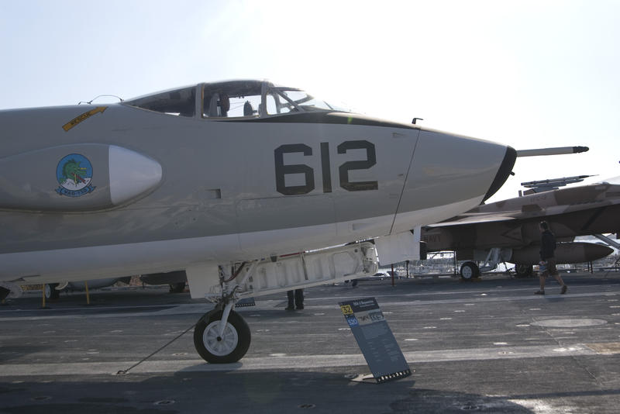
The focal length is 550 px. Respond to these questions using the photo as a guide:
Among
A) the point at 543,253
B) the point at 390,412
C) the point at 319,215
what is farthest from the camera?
the point at 543,253

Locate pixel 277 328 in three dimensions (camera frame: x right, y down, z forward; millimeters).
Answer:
(-651, 2454, 11203)

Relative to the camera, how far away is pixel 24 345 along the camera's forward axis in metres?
10.6

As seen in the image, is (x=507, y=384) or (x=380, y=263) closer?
(x=507, y=384)

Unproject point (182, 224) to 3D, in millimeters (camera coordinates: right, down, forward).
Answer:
(-1482, 203, 6438)

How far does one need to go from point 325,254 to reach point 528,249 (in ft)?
68.1

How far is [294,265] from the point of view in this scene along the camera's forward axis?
723cm

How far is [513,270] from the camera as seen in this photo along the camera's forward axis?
36344 millimetres

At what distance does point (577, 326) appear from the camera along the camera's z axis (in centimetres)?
912

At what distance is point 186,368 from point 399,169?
151 inches

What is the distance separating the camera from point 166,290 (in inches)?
1183

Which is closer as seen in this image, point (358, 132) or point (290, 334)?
point (358, 132)

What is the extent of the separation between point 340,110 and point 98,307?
15683 mm

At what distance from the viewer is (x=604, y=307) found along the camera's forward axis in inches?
454

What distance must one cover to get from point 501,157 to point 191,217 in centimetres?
360

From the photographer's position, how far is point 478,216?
27688mm

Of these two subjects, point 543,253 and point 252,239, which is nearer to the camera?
point 252,239

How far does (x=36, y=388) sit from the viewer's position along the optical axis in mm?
6430

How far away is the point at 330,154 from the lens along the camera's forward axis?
626cm

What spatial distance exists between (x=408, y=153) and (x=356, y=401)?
2716mm

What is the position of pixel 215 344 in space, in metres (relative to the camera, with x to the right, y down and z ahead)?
(-1.21, 1.77, 7.14)

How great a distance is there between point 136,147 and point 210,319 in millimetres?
2370

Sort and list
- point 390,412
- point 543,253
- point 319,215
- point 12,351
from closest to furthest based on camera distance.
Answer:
point 390,412 → point 319,215 → point 12,351 → point 543,253
